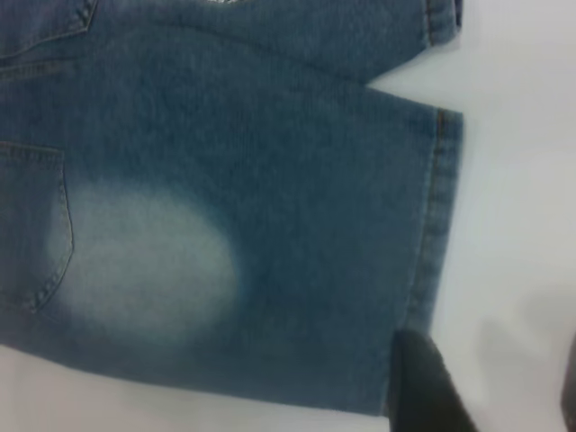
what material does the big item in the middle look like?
It looks like blue denim fabric.
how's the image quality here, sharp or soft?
The image is a bit soft and blurry, especially the dark shapes at the lower right.
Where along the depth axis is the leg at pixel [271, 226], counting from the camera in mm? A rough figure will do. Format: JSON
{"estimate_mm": 350}
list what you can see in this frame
A pair of faded blue shorts on a white surface, with dark gripper fingertips at the lower right.
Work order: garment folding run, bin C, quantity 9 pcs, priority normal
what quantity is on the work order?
9 pcs
